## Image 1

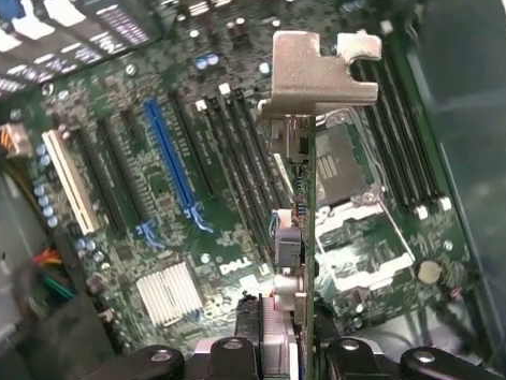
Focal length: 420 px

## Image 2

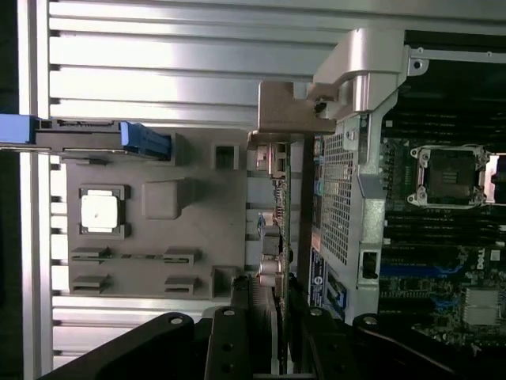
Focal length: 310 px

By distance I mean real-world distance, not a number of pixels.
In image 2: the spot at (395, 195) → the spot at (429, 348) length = 31.7 cm
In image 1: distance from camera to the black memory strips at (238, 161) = 34.4 cm
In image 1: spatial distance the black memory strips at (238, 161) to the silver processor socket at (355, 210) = 10.3 cm
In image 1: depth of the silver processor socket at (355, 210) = 34.1 cm
